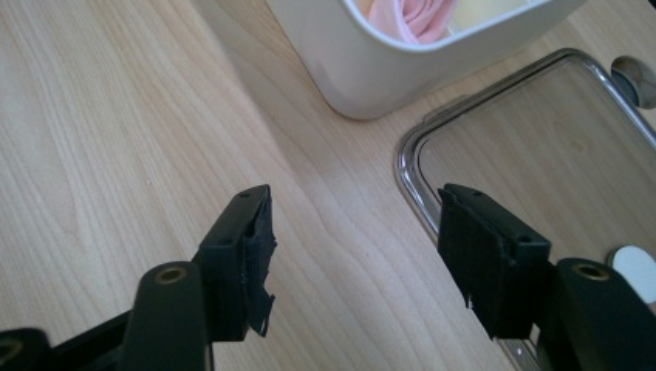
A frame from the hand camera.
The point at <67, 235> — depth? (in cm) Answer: approx. 15.6cm
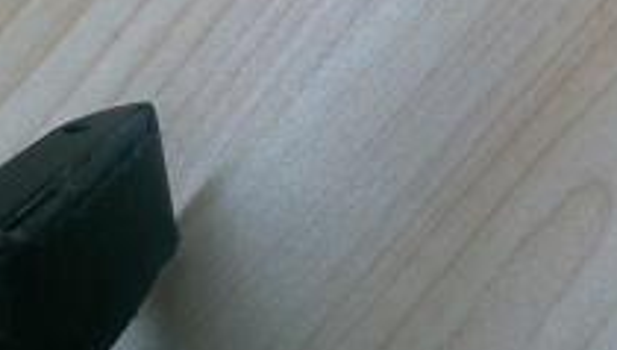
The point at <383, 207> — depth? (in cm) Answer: approx. 9.8cm
